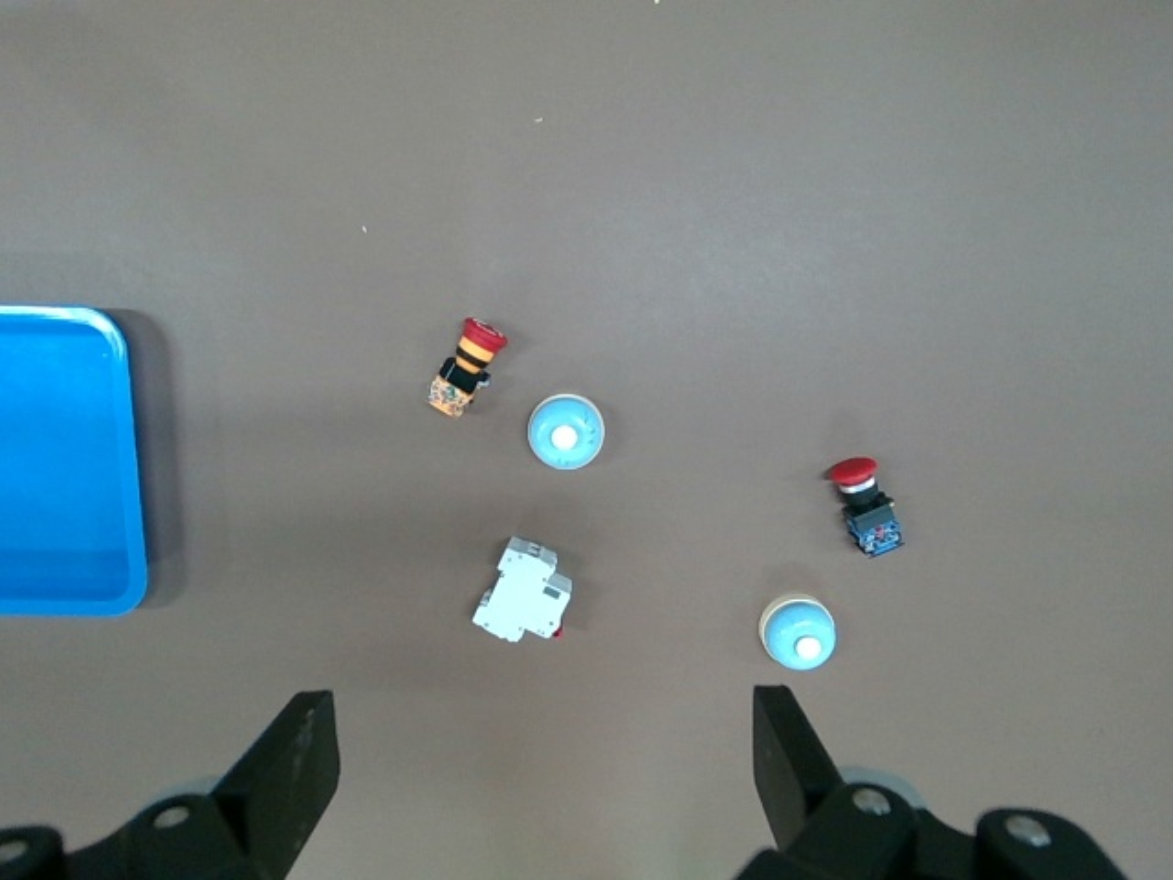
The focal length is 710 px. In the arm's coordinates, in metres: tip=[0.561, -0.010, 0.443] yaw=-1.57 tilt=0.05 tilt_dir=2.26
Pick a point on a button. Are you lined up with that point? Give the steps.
Button: at (464, 365)
Spot straight below the gripper: (592, 440)
Error right in the picture ≈ -0.103 m
Error up in the picture ≈ 0.061 m
Picture right, in the arm's axes = (cos(yaw), sin(yaw)) = (cos(-1.57), sin(-1.57)) = (0.001, -1.000)
Picture up, in the arm's axes = (-sin(yaw), cos(yaw)) = (1.000, 0.001)
Move = error right · picture right + error up · picture up = -0.103 · (0.001, -1.000) + 0.061 · (1.000, 0.001) = (0.061, 0.103) m
New position = tip + move = (0.561, -0.010) + (0.061, 0.103) = (0.622, 0.093) m
Length of the move = √(0.061² + 0.103²) = 0.120 m
Lined up (within 0.02 m)? 0.120 ≥ 0.02, so no
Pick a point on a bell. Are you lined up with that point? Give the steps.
Bell: at (563, 429)
Spot straight below the gripper: (592, 440)
Error right in the picture ≈ -0.023 m
Error up in the picture ≈ 0.010 m
Picture right, in the arm's axes = (cos(yaw), sin(yaw)) = (cos(-1.57), sin(-1.57)) = (0.001, -1.000)
Picture up, in the arm's axes = (-sin(yaw), cos(yaw)) = (1.000, 0.001)
Move = error right · picture right + error up · picture up = -0.023 · (0.001, -1.000) + 0.010 · (1.000, 0.001) = (0.010, 0.023) m
New position = tip + move = (0.561, -0.010) + (0.010, 0.023) = (0.571, 0.013) m
Length of the move = √(0.010² + 0.023²) = 0.025 m
Lined up (within 0.02 m)? 0.025 ≥ 0.02, so no
